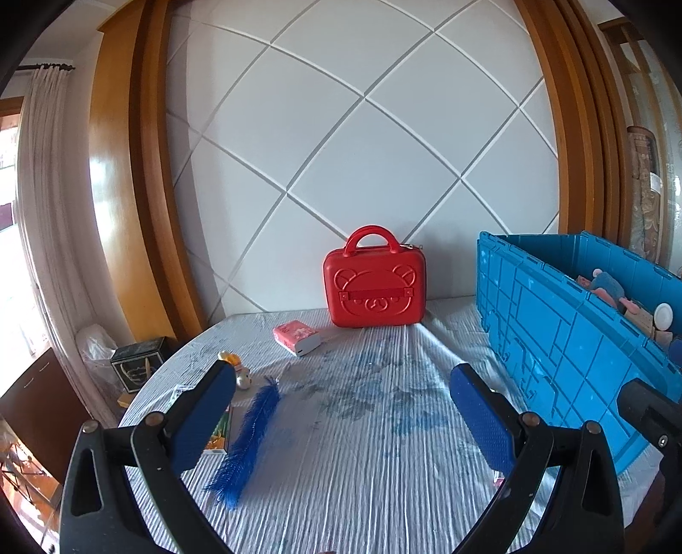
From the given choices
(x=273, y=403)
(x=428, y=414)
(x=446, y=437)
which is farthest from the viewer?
(x=273, y=403)

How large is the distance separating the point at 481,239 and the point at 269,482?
68.3 cm

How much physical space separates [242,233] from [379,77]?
28.73 inches

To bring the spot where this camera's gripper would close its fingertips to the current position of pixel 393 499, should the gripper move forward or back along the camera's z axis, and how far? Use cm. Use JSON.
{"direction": "forward", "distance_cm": 17.9}

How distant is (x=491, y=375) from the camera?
522mm

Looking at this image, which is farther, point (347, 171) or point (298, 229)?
point (298, 229)

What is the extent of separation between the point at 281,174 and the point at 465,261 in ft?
2.349

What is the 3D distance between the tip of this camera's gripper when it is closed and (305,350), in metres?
0.606

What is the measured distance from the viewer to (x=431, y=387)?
0.536 metres

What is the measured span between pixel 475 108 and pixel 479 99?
47 mm

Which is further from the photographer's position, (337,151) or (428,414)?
(337,151)

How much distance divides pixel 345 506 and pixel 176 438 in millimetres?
391

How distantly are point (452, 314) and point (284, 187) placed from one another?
699 millimetres

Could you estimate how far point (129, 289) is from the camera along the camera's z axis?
82.9 cm

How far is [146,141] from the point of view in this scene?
64.6 cm

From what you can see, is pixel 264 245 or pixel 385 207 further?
pixel 264 245

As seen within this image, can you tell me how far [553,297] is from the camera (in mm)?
290

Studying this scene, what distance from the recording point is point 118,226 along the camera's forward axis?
72.4cm

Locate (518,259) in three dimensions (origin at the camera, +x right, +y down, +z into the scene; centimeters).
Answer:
(32.8, -5.4, 40.1)

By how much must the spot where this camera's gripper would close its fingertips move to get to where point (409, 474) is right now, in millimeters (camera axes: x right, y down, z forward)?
(118, 279, 219)

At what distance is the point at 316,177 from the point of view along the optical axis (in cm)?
80.3

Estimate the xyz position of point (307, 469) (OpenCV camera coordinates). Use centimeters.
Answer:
(-5.7, 32.2, 38.3)

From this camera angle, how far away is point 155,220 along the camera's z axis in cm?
76.4

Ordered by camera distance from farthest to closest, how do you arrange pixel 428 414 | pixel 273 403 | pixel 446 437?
pixel 273 403 > pixel 428 414 > pixel 446 437

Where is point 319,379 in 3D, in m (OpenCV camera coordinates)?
(-0.050, 0.223, 0.618)

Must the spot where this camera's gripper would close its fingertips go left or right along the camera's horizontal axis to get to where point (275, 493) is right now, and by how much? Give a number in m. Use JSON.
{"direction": "left", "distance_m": 0.110}

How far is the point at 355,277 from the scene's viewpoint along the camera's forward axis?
72.6 cm
